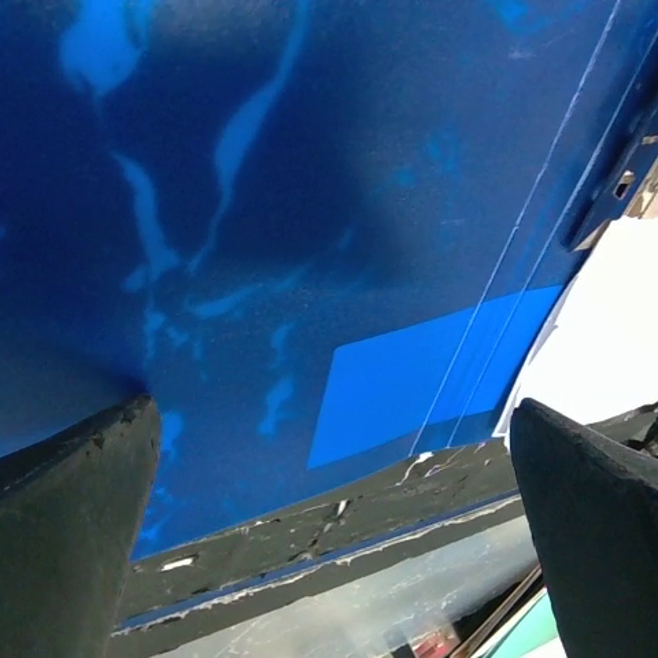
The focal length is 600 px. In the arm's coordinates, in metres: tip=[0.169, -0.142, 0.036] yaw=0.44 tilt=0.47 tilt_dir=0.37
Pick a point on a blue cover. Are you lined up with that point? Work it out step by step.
Blue cover: pixel (221, 204)
Going straight down, the gripper lands at: (296, 343)
Error right in the picture ≈ -0.013 m
Error up in the picture ≈ 0.052 m
Picture right, in the arm's axes = (cos(yaw), sin(yaw)) = (cos(0.44), sin(0.44)) = (0.905, 0.426)
Picture up, in the arm's axes = (-sin(yaw), cos(yaw)) = (-0.426, 0.905)
Move = error right * picture right + error up * picture up = -0.013 * (0.905, 0.426) + 0.052 * (-0.426, 0.905) = (-0.034, 0.042) m
New position = tip + move = (0.169, -0.142) + (-0.034, 0.042) = (0.135, -0.100) m
Distance to move = sqrt((-0.034)^2 + 0.042^2) = 0.054 m
Lined up (within 0.02 m)? 0.054 >= 0.02, so no
